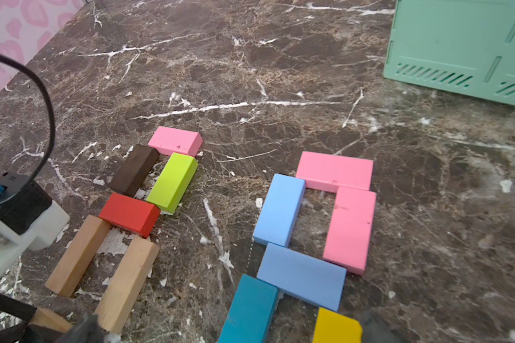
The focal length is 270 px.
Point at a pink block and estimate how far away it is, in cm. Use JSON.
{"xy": [348, 240], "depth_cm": 20.3}
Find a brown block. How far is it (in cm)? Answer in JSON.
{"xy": [113, 310], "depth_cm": 23.1}
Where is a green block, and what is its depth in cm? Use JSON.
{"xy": [172, 183], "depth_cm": 28.4}
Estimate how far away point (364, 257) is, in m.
0.195
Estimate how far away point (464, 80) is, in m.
0.242
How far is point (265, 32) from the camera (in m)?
0.397
